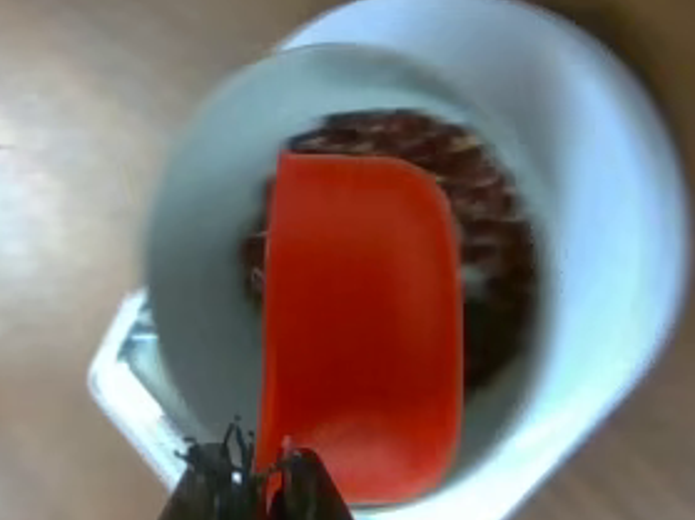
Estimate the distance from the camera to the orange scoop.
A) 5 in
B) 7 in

A

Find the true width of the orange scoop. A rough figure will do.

1 in

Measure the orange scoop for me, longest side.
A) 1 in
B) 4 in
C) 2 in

C

